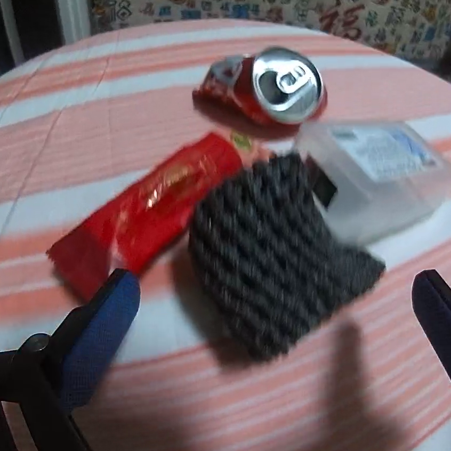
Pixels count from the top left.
**Would you need to subtract from the red snack wrapper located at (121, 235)'s x-coordinate to reach the centre's x?**
no

**Is the red snack wrapper's pixel x-coordinate greater than half the image width?**
no

